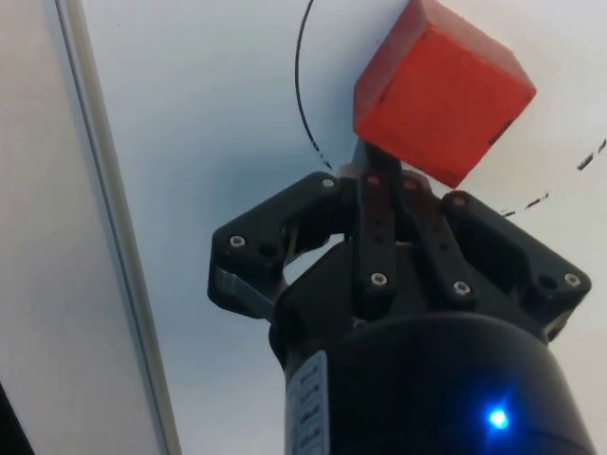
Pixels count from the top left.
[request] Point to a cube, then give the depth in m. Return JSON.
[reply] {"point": [439, 92], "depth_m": 0.19}
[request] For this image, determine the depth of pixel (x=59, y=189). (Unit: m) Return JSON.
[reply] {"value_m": 0.32}
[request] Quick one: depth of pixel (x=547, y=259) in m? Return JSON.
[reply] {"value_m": 0.17}
